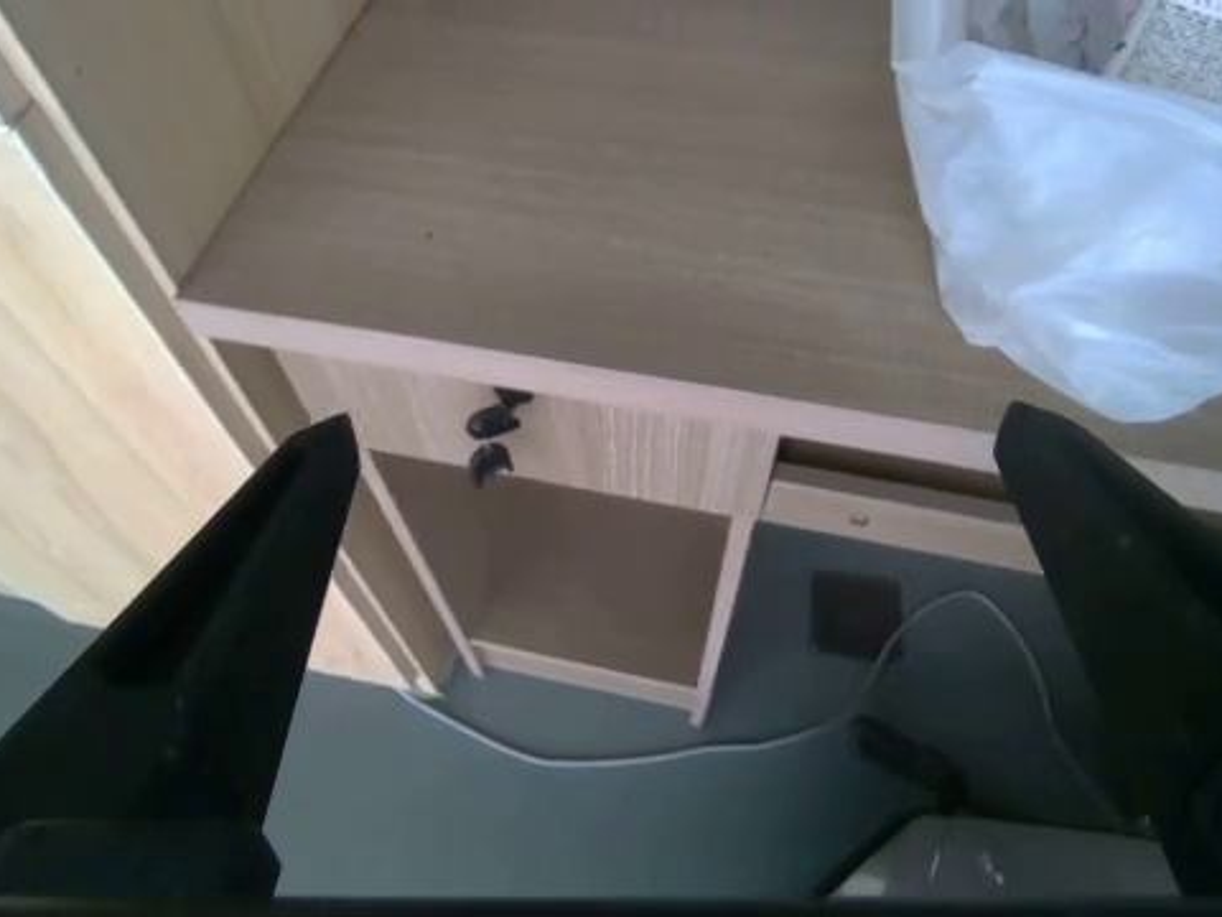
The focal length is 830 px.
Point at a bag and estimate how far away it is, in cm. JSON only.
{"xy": [1123, 205], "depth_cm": 32.4}
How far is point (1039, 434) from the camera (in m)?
0.12
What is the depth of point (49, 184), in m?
0.36
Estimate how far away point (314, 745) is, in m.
1.03
